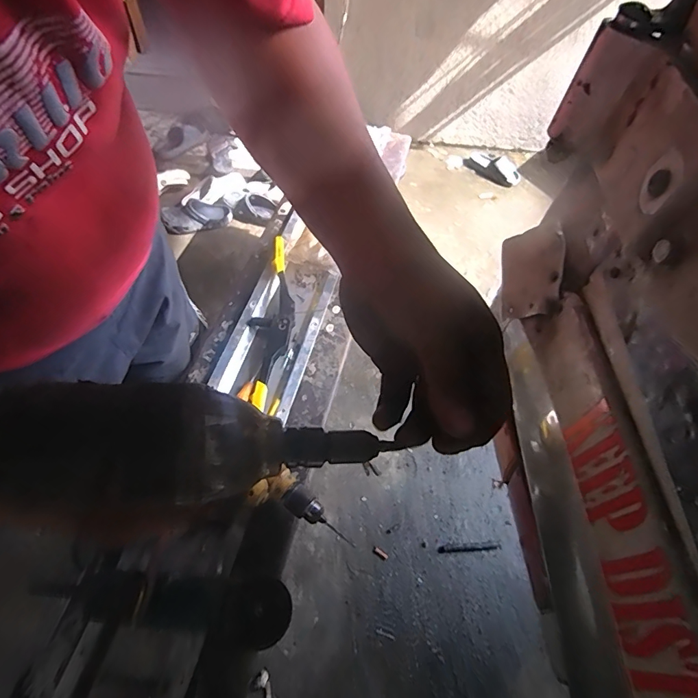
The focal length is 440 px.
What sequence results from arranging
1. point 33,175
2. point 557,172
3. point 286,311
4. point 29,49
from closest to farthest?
point 29,49 → point 33,175 → point 286,311 → point 557,172

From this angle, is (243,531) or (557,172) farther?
(557,172)

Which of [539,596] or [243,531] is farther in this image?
[243,531]

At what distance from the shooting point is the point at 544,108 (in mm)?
1954

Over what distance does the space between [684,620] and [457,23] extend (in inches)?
80.08

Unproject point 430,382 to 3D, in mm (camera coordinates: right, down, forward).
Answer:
(48, 20, 259)

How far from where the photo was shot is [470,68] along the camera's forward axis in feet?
5.901

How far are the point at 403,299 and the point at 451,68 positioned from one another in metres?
1.942

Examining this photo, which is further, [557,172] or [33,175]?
[557,172]

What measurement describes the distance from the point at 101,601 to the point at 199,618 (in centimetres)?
13.1

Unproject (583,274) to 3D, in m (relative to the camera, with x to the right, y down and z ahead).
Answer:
(0.193, -0.061, 0.358)

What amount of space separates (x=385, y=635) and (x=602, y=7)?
2.211 m

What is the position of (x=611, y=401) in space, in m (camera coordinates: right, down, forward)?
(0.186, 0.037, 0.308)

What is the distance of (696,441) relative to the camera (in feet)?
0.766

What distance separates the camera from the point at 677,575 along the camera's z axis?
0.810ft

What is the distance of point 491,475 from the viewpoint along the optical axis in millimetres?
1272

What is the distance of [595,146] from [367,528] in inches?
41.36

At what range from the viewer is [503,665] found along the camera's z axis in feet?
3.326

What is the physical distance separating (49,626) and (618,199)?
1333 millimetres

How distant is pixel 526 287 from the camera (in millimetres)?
413

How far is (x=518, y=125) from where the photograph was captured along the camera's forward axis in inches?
79.53

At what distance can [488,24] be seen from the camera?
1680 mm

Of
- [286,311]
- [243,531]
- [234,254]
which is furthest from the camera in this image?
[234,254]
